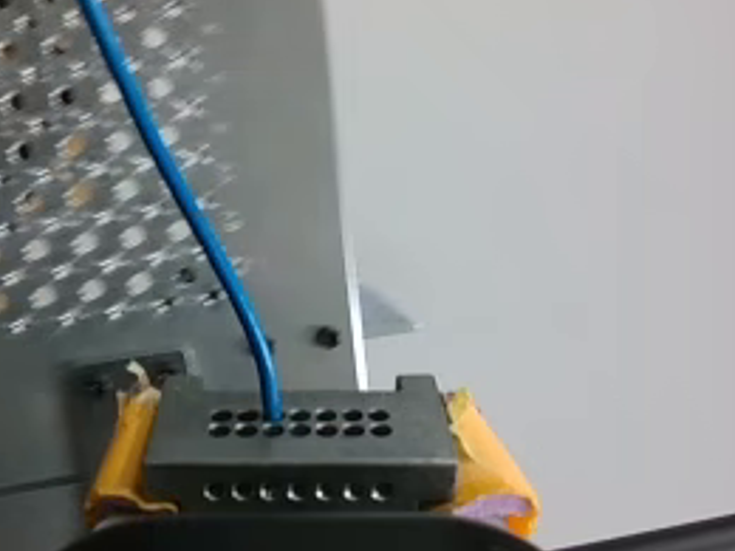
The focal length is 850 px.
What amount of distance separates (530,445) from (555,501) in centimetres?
3.6

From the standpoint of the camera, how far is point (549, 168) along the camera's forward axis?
43.3 centimetres

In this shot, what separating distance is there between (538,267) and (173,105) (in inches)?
7.80

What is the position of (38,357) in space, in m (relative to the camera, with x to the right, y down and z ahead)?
(-0.139, 0.035, 0.348)

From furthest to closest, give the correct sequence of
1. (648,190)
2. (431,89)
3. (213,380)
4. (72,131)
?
(648,190), (431,89), (213,380), (72,131)

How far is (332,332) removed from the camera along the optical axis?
1.238 feet

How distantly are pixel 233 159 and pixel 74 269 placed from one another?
8.2 centimetres

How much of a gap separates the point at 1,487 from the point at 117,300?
9.4 cm

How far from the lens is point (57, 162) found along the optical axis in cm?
34.4

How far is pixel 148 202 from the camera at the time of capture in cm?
35.4

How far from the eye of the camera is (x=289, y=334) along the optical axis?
0.37 meters

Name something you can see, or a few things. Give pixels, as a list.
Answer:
- connector (298,439)

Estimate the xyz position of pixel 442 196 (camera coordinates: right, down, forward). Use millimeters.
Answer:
(36, -38, 419)

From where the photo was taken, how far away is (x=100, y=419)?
0.35m

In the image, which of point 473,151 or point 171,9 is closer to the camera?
point 171,9

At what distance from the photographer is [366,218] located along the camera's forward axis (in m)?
0.41

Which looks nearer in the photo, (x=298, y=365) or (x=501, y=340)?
(x=298, y=365)

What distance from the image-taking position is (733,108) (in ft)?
1.48
